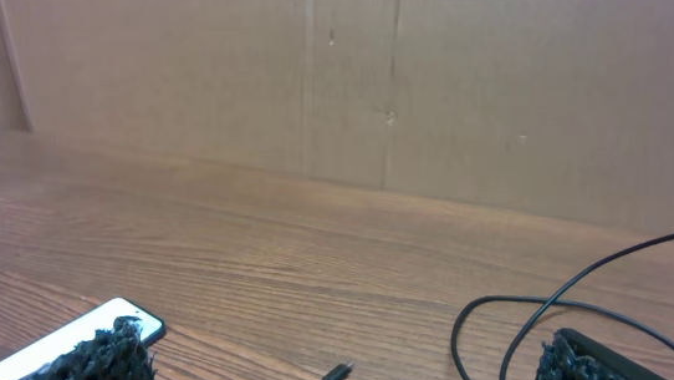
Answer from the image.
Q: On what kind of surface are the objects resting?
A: They are resting on a brown surface with a visible wood grain.
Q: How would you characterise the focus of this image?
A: The image is somewhat soft, although the main objects remain discernible.
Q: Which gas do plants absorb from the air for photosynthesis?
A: Carbon dioxide.
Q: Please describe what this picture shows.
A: A wooden surface in front of a plain brown panel holds a looped black cable, a pale flat object with a dark edge and a small dark item, with dark, rough-textured gripper tips visible at the lower edge.
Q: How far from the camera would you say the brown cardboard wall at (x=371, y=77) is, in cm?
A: About 60.9 cm.
